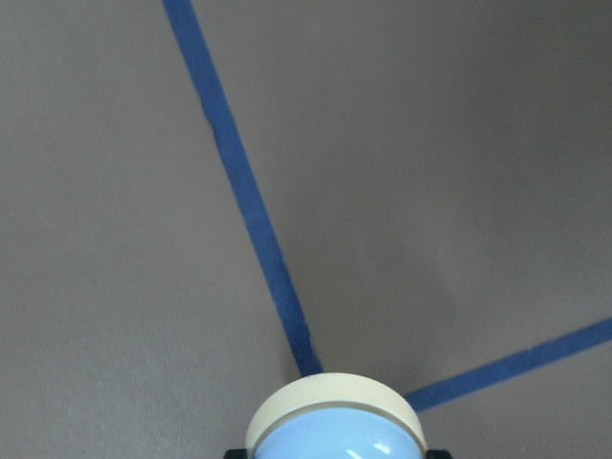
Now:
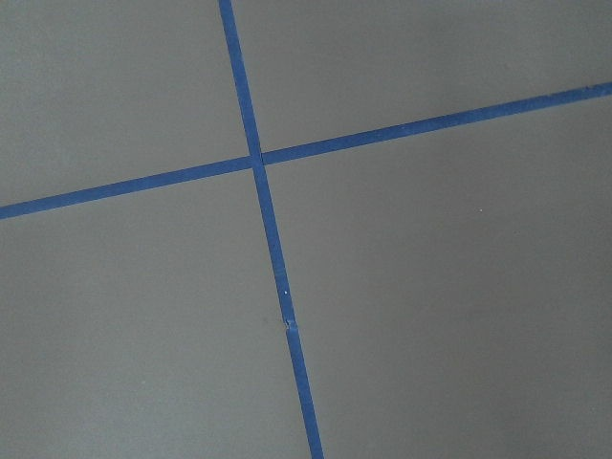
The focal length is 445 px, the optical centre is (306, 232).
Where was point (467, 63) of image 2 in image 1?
out of view
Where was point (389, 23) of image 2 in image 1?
out of view
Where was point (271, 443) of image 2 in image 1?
[139, 237]
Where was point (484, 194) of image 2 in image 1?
out of view
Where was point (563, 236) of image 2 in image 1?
out of view
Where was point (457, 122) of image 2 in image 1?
out of view
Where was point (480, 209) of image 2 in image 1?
out of view
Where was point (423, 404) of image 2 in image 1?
[378, 138]
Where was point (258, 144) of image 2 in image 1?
out of view
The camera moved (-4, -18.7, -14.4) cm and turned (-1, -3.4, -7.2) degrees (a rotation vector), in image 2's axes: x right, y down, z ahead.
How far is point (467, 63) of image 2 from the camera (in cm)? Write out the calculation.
Same point in image 1: out of view, so can't triangulate
Depth by eye ≈ 35.1 cm
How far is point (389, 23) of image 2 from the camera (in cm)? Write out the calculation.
Same point in image 1: out of view, so can't triangulate
Depth by eye ≈ 35.1 cm
